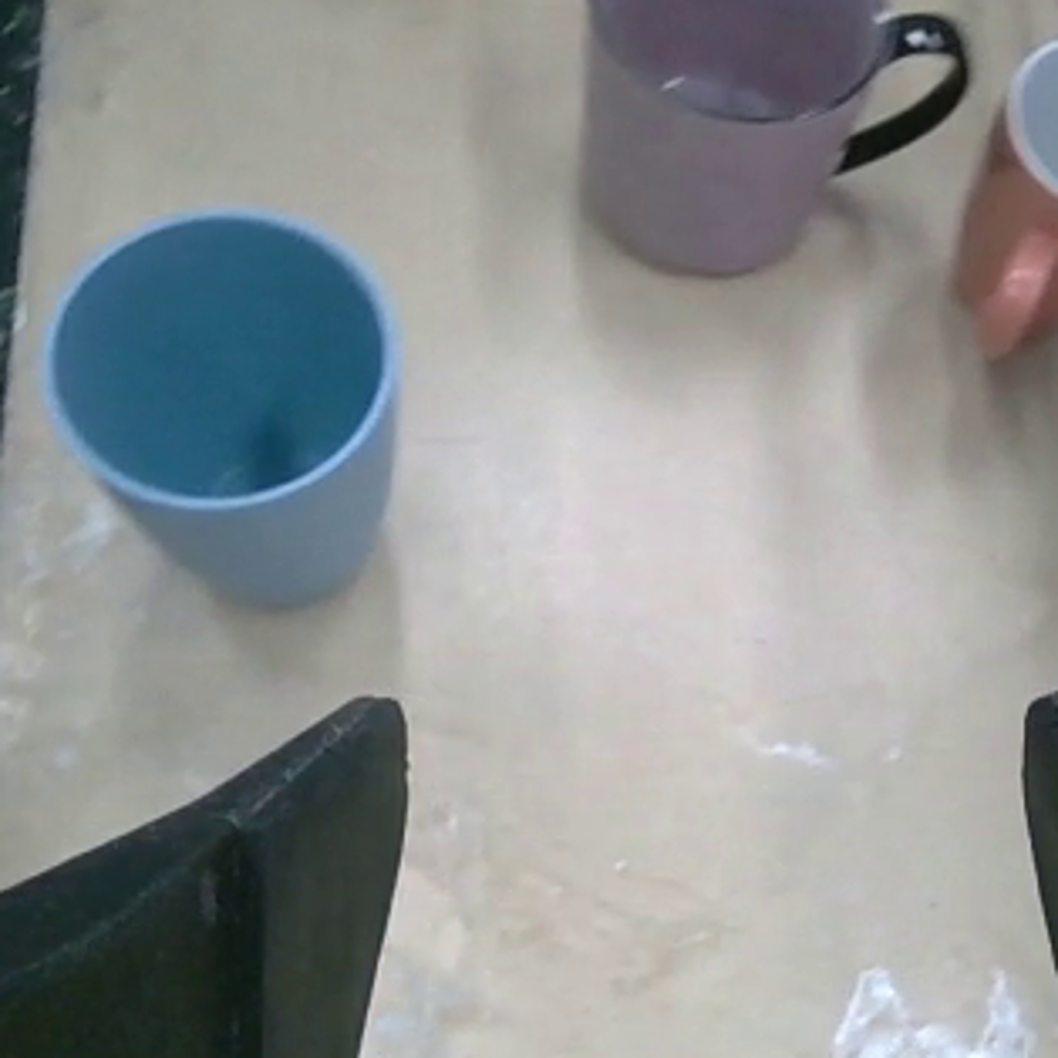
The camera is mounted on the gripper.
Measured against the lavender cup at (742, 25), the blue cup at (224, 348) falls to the left in the image.
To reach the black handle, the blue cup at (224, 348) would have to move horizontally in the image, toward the right.
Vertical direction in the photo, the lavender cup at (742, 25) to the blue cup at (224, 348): down.
